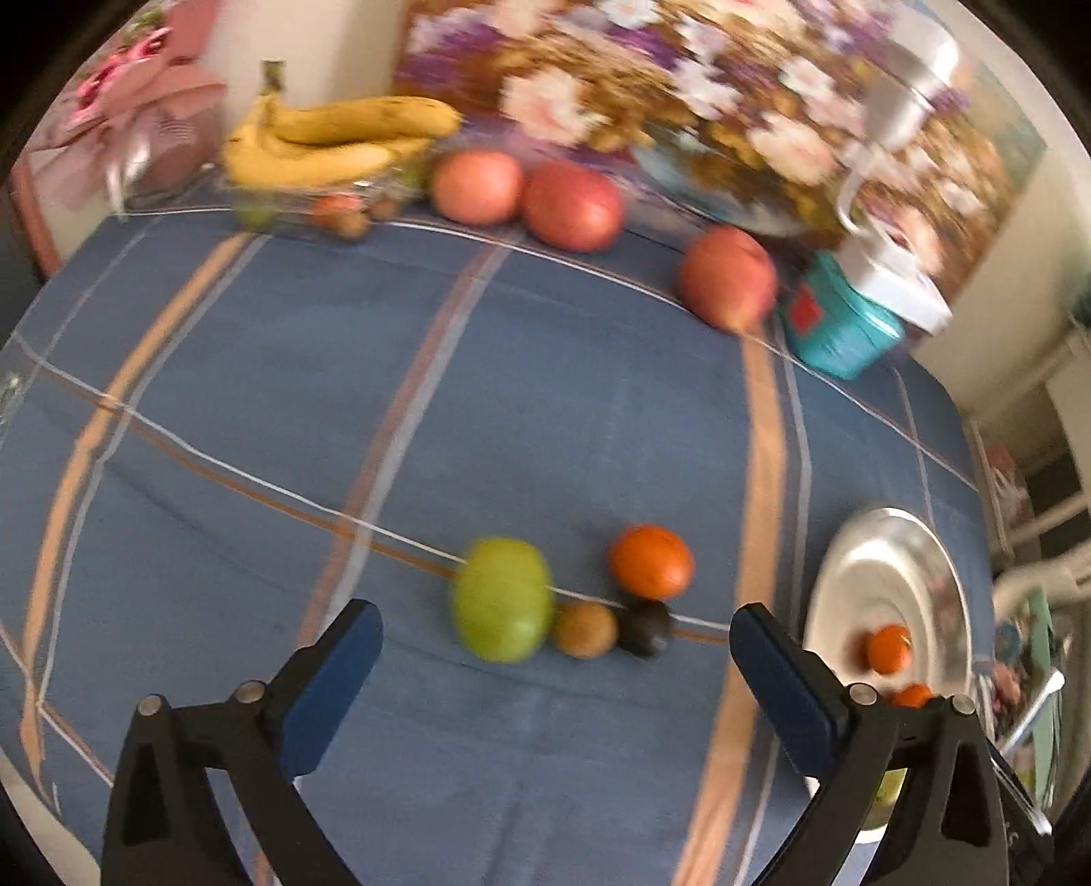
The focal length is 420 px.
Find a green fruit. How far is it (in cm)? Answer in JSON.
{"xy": [502, 598], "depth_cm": 15.1}
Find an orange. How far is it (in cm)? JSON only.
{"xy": [649, 558], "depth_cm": 17.6}
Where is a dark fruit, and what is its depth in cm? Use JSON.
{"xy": [646, 619], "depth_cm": 17.2}
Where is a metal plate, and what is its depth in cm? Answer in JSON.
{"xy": [888, 570], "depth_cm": 23.5}
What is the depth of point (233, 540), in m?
0.160
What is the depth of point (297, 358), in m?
0.206
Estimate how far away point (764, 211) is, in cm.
27.4
